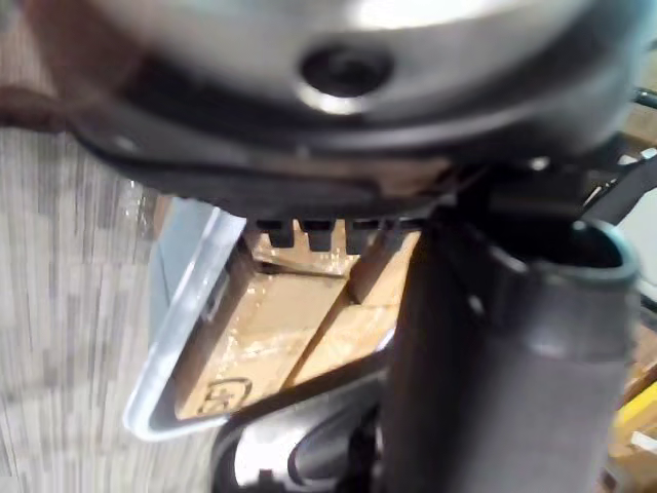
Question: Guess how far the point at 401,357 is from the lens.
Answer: It's about 2.5 inches away.

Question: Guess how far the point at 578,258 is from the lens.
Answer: It's about 1.8 inches away.

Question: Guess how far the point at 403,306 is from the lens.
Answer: It's about 2.6 inches away.

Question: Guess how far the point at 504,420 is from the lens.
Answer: It's about 1.7 inches away.

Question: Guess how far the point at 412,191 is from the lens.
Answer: It's about 2.3 inches away.

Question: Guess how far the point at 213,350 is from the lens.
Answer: It's about 14.7 inches away.

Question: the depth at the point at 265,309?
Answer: Its depth is about 14.3 inches.

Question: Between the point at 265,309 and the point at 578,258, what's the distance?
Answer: Looks like 13.6 inches.

